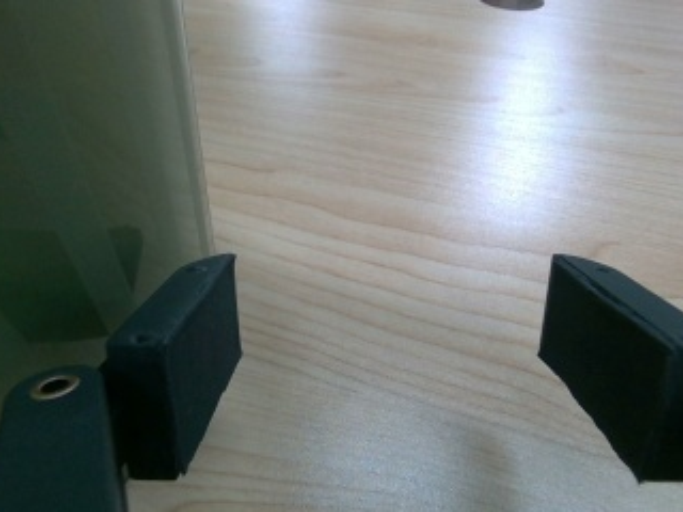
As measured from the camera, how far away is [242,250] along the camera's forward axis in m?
0.165

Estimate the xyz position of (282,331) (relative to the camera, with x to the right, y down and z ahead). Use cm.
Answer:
(-1.8, 2.3, 14.2)

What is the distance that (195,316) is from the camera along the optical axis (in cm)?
7.4

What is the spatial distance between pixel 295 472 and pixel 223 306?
52mm

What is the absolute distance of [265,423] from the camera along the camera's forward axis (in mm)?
123

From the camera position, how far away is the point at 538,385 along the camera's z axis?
0.424 ft

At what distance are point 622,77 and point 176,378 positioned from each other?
0.957ft

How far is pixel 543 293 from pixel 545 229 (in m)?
0.033

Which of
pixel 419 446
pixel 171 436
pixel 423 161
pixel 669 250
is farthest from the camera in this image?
pixel 423 161

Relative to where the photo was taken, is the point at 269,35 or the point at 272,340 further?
the point at 269,35

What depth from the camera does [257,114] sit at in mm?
229

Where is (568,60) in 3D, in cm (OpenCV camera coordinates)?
(13.6, -11.7, 27.3)

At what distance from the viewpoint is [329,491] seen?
11.1 cm

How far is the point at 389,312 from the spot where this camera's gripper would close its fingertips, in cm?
3.7

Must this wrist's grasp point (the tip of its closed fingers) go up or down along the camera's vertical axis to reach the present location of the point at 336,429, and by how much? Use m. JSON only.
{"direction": "down", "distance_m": 0.039}

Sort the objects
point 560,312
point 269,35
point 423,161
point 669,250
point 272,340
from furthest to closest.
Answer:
point 269,35, point 423,161, point 669,250, point 272,340, point 560,312

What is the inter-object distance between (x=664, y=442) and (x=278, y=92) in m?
0.225

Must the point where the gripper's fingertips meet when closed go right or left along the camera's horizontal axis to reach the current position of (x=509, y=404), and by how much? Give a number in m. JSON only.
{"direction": "right", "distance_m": 0.034}

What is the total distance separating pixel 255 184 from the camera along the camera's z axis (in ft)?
0.626

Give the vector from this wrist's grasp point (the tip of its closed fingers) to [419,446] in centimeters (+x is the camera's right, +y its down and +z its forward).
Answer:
(0.8, 4.2, 0.6)

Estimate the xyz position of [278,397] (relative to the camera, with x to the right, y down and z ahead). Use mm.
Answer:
(-17, 39, 128)

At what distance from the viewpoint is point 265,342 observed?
0.140 metres

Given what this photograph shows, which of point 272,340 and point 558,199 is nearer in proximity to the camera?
point 272,340

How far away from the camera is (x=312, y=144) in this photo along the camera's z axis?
0.211 metres

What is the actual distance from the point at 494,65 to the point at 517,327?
0.186 m

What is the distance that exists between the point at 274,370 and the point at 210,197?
0.083m

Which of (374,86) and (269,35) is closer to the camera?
(374,86)
